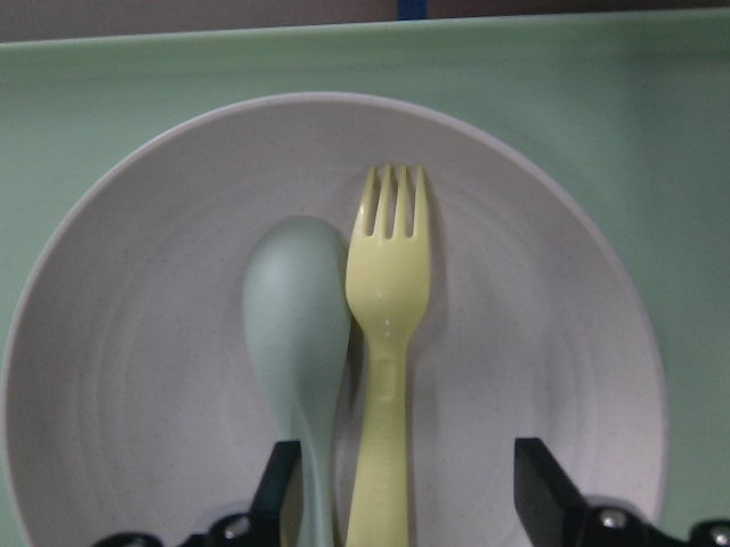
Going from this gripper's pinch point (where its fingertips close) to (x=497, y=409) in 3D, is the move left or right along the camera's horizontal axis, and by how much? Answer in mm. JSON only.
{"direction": "right", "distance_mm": 31}

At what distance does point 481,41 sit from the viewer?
0.173m

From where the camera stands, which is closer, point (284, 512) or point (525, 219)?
point (284, 512)

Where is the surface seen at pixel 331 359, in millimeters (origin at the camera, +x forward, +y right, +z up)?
(166, -11, -26)

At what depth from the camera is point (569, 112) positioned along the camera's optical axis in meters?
0.174

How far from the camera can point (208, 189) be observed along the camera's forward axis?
0.169 m

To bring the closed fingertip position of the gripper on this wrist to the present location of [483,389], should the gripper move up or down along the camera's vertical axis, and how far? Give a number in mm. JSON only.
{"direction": "up", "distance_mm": 20}

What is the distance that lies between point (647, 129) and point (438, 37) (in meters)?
0.075

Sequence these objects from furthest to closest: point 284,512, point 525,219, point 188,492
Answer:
point 188,492, point 525,219, point 284,512

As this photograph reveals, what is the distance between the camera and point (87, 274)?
0.550 ft

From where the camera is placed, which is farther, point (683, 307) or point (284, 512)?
point (683, 307)

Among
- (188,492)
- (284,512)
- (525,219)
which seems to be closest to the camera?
(284,512)

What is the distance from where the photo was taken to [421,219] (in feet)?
0.534

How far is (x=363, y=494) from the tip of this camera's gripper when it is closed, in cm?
2.1

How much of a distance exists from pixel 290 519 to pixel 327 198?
3.80 inches

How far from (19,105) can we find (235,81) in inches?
3.13

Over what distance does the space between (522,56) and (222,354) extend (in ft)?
0.466

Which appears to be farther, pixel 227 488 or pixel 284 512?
pixel 227 488

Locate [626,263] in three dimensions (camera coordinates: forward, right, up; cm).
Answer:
(17.5, 8.6, 0.4)

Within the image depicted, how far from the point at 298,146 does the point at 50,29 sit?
0.105 meters

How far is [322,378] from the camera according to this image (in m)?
0.166

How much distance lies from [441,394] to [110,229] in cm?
11.9

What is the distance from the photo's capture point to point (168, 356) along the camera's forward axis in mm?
182

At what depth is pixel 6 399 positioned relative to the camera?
0.161 meters

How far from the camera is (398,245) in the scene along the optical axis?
16.1 cm

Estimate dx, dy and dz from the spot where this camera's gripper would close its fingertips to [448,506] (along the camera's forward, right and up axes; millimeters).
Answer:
(18, 15, -20)

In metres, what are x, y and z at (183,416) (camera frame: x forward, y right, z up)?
(0.183, -0.063, -0.049)
